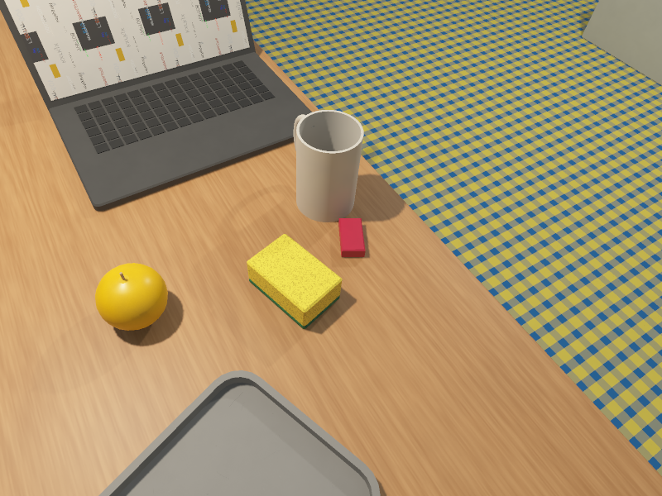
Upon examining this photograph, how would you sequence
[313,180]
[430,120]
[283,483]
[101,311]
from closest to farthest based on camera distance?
[283,483]
[101,311]
[313,180]
[430,120]

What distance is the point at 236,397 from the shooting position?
18.12 inches

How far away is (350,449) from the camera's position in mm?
440

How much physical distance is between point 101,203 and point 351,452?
408 millimetres

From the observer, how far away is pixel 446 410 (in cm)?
46.8

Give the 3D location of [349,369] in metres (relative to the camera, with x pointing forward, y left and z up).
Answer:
(0.488, -0.019, -0.121)

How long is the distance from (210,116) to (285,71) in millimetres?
1437

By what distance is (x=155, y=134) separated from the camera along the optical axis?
2.187 ft

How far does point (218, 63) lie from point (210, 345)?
0.49 metres

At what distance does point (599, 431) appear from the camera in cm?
46.4

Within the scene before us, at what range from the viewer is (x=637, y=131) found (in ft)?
6.29

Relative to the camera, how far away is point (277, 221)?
0.60m

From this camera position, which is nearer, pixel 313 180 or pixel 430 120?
pixel 313 180

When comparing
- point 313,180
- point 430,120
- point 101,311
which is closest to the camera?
point 101,311

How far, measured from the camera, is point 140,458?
0.41 m

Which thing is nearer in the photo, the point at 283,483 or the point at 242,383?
the point at 283,483

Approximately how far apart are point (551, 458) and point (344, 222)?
32.3 cm

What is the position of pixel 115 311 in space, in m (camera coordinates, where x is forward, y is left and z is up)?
(0.457, 0.202, -0.059)

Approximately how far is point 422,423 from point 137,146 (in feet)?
1.63

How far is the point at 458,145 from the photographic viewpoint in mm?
1800

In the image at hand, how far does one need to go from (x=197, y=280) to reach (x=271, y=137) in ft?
0.80

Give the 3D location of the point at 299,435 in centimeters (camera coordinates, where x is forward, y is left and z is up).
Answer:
(44.2, 2.9, -17.0)
